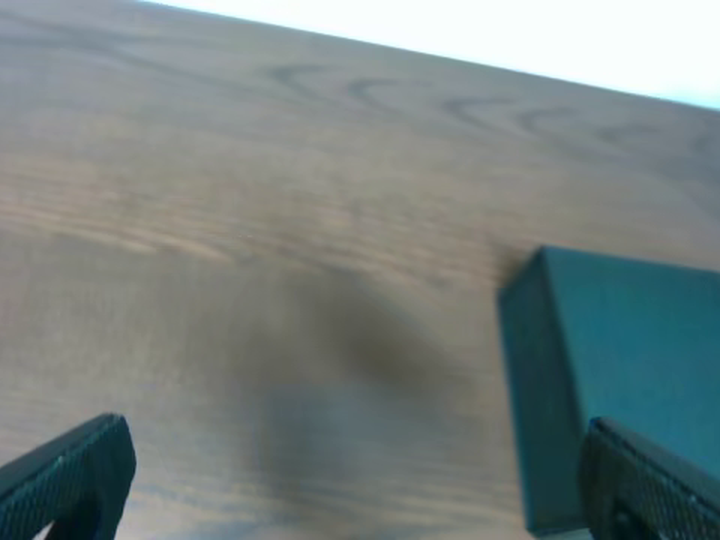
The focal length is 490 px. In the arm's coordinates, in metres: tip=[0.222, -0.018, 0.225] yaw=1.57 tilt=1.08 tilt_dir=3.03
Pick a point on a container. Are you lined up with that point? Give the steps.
Container: pixel (662, 374)
Spot straight below the gripper: below the image
Offset right in the image ≈ 0.227 m
Offset up in the image ≈ 0.094 m
Image right, in the arm's axes = (cos(yaw), sin(yaw)) = (cos(1.57), sin(1.57)) = (0.001, 1.000)
Image up, in the arm's axes = (-sin(yaw), cos(yaw)) = (-1.000, 0.001)
Move = offset right × image right + offset up × image up = 0.227 × (0.001, 1.000) + 0.094 × (-1.000, 0.001) = (-0.094, 0.227) m
New position = tip + move = (0.222, -0.018) + (-0.094, 0.227) = (0.128, 0.209) m
Length of the move = √((-0.094)² + 0.227²) = 0.246 m
Lined up (within 0.02 m)? 0.246 ≥ 0.02, so no
